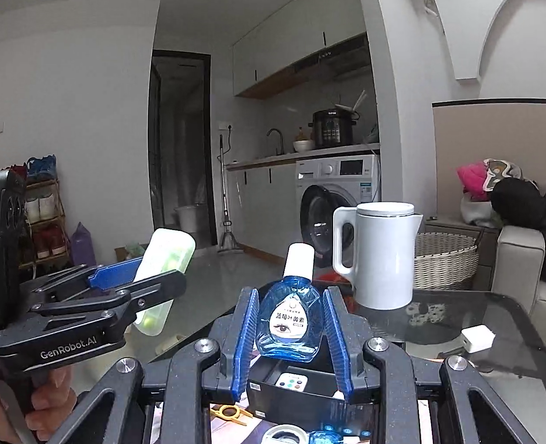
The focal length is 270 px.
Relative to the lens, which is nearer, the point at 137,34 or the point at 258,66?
the point at 137,34

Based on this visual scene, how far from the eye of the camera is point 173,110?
2817 mm

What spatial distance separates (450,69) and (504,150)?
63.9 cm

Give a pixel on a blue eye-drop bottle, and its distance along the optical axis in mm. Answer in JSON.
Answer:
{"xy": [289, 321], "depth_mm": 108}

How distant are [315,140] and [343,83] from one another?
2.491 feet

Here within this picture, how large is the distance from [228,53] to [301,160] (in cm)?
187.4

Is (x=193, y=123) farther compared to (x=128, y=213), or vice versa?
(x=193, y=123)

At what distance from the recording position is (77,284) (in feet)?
0.537

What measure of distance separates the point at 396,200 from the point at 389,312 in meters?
0.852

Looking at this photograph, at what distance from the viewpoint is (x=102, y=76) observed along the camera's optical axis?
1.406 meters

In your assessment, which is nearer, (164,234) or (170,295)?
(170,295)

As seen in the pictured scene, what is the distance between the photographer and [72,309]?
0.113m

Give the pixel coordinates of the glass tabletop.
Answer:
(473, 315)

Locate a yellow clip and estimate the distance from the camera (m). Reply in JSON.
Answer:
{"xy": [230, 411], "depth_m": 0.278}

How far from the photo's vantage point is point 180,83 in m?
2.786

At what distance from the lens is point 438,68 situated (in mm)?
1303

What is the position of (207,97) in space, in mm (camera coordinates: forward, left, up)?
(2513, 690, 1293)

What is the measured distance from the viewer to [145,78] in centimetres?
159.5

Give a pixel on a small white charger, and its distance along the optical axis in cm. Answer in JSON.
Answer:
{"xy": [476, 339], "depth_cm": 31.6}

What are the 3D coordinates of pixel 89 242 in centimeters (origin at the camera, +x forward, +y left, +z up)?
(132.0, 109.8, -11.5)

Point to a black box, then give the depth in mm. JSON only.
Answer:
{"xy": [299, 400], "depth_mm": 232}

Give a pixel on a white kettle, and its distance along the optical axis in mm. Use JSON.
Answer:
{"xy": [382, 254], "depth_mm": 517}

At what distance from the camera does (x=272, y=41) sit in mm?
2034
